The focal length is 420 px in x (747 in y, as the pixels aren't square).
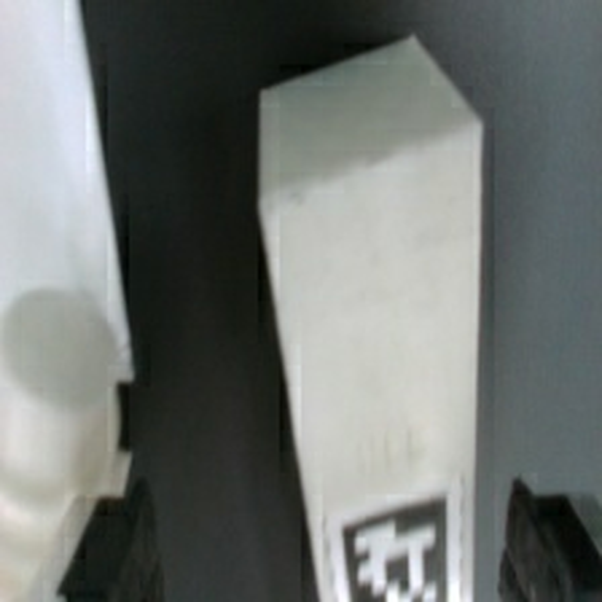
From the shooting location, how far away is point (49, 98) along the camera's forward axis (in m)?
0.09

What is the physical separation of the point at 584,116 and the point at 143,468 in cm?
12.6

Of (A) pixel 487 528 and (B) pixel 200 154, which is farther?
(A) pixel 487 528

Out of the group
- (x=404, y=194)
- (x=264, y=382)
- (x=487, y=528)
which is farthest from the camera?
(x=487, y=528)

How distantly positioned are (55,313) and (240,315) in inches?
1.76

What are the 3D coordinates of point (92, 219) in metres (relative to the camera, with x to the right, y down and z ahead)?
(-0.050, -0.010, 0.100)

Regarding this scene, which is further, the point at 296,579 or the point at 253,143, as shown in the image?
the point at 296,579

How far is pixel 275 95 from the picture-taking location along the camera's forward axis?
9.2cm

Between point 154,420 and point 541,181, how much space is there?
0.352 feet

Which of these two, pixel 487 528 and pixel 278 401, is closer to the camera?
pixel 278 401

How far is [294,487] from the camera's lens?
0.13 m

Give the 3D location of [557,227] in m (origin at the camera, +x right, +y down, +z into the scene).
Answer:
(0.065, -0.010, 0.109)

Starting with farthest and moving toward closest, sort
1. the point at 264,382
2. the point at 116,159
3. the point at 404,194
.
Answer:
the point at 264,382 → the point at 116,159 → the point at 404,194

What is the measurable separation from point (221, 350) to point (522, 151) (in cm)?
8.1

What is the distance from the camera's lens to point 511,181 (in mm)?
105

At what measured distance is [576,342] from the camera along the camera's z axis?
0.397ft

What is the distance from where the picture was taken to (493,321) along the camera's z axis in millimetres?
117

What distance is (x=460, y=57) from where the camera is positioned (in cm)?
9.6

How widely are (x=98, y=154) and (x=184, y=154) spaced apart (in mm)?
19

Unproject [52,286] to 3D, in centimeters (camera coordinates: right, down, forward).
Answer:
(-6.1, -0.1, 10.3)

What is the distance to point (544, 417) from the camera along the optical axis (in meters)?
0.13

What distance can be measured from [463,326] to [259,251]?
0.164ft

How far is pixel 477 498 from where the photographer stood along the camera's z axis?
13.7 cm
